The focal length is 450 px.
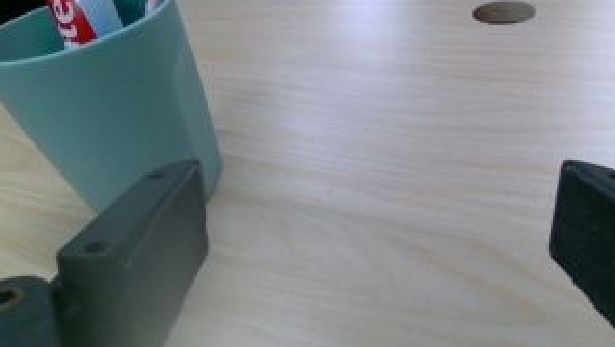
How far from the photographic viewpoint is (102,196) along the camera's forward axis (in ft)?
0.725

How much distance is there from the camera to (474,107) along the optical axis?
0.264 meters

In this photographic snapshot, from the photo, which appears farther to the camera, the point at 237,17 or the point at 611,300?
the point at 237,17

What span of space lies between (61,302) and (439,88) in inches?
10.31

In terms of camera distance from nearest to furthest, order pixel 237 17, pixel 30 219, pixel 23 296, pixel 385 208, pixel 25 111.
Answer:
pixel 23 296
pixel 25 111
pixel 385 208
pixel 30 219
pixel 237 17

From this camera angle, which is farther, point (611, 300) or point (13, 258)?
point (13, 258)

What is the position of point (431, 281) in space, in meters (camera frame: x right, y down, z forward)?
(0.050, 0.043, 0.179)

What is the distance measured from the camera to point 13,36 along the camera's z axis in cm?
22.1

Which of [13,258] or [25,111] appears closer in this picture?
[25,111]

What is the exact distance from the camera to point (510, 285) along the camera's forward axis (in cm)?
17.1

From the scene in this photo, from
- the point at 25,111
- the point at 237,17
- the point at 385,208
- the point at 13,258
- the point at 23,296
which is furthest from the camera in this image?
the point at 237,17

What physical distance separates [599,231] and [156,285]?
0.262 feet

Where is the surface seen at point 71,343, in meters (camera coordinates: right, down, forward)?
(-0.034, 0.025, 0.069)

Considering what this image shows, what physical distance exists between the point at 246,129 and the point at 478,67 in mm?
162

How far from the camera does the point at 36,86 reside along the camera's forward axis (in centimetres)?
17.6

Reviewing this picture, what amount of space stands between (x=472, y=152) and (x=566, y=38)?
14.8cm

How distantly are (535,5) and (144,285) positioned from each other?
386 mm

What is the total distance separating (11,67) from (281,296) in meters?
0.134

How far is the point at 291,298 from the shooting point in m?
0.188

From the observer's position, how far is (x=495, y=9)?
36.3cm

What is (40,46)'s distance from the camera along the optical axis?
9.26 inches

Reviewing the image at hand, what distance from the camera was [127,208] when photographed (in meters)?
0.079

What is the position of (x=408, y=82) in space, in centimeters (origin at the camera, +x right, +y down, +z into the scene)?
(6.9, -6.2, 30.2)
